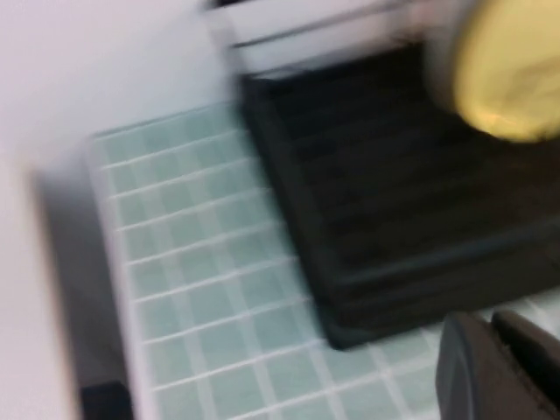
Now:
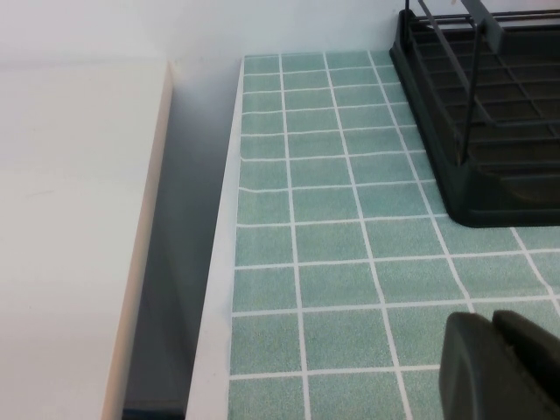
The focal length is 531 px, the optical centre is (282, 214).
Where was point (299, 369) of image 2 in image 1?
out of view
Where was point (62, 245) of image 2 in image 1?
out of view
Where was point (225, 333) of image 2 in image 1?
out of view
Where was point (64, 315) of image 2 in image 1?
out of view
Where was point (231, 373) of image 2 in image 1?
out of view
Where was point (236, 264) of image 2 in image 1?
out of view
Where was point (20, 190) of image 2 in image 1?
out of view
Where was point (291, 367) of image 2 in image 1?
out of view
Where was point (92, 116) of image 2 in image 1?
out of view
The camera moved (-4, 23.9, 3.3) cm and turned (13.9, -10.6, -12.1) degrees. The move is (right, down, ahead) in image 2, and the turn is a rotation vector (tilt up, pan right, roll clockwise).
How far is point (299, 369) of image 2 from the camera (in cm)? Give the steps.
Same point in image 1: out of view, so can't triangulate
Depth by eye ≈ 26.2 cm
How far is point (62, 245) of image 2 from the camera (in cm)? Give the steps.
Same point in image 1: out of view, so can't triangulate
Depth by eye ≈ 34.1 cm
